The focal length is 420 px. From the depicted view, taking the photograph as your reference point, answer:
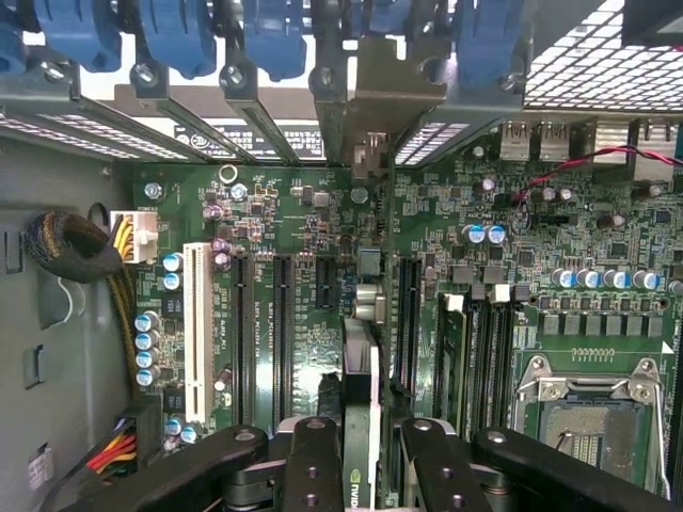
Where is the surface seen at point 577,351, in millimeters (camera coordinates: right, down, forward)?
(120, 46, 210)

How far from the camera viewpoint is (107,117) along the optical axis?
11.4 cm

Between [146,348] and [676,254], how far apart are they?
0.265 meters

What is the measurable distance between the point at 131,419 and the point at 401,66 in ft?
0.617

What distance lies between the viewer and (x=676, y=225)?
0.205 m

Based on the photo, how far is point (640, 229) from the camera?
0.205 meters

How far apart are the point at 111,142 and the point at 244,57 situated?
8.7 centimetres

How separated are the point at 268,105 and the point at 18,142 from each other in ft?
0.316

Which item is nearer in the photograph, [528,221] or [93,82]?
[93,82]

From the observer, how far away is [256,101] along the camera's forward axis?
98 millimetres

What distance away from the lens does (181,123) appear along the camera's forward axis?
121mm

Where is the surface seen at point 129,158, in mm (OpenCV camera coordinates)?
(-95, -46, 188)

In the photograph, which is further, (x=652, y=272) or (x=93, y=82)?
(x=652, y=272)

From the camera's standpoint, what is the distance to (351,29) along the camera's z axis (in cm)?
8.7

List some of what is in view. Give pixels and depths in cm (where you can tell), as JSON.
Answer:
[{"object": "motherboard", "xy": [534, 246], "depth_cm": 20.6}, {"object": "gpu", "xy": [362, 416]}]

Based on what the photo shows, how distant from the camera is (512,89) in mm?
93

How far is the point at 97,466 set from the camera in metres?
0.170
